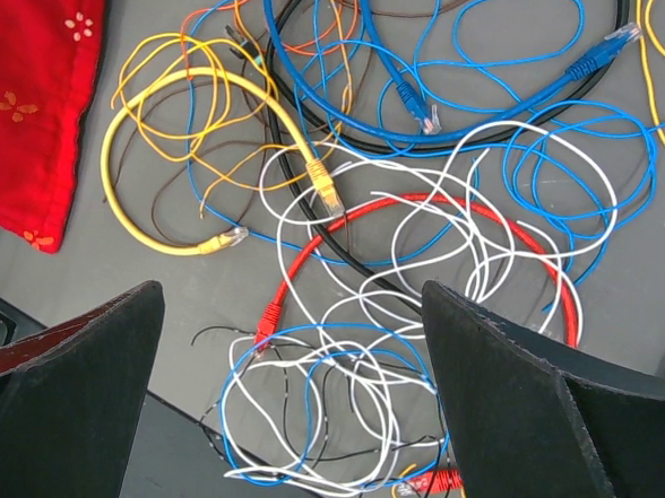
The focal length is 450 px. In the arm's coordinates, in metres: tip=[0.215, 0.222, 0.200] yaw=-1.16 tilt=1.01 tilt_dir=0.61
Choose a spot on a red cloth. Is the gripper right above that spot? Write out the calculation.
Red cloth: pixel (23, 17)
Spot straight below the gripper: (367, 284)
Gap right in the picture ≈ -0.273 m
Gap up in the picture ≈ 0.216 m
Picture right, in the arm's axes = (cos(yaw), sin(yaw)) = (cos(-1.16), sin(-1.16)) = (0.399, -0.917)
Picture up, in the arm's axes = (-sin(yaw), cos(yaw)) = (0.917, 0.399)
Move = gap right × picture right + gap up × picture up = -0.273 × (0.399, -0.917) + 0.216 × (0.917, 0.399) = (0.089, 0.337) m
New position = tip + move = (0.215, 0.222) + (0.089, 0.337) = (0.304, 0.559) m
Distance to move = √(0.089² + 0.337²) = 0.349 m
Lined up (within 0.02 m)? 0.349 ≥ 0.02, so no
